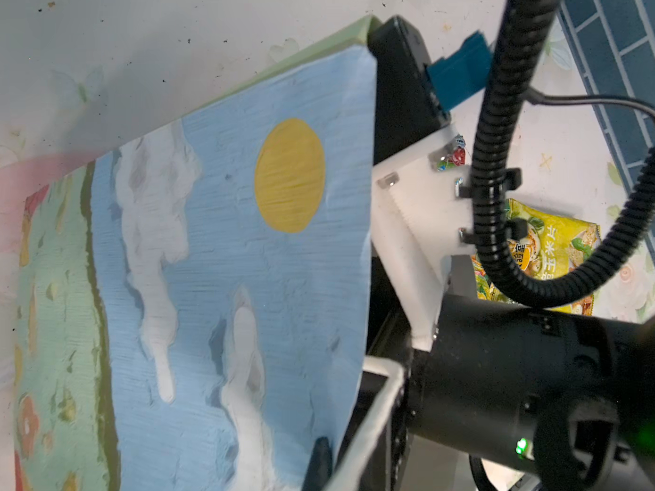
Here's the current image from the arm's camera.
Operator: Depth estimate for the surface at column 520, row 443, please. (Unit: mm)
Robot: 101 millimeters.
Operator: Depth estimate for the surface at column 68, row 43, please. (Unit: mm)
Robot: 295 millimeters.
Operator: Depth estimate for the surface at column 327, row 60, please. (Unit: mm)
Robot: 84 millimeters.
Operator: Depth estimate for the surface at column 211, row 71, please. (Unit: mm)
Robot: 324 millimeters.
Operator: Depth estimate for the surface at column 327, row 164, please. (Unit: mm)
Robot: 87 millimeters.
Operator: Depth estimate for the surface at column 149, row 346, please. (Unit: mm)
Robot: 137 millimeters.
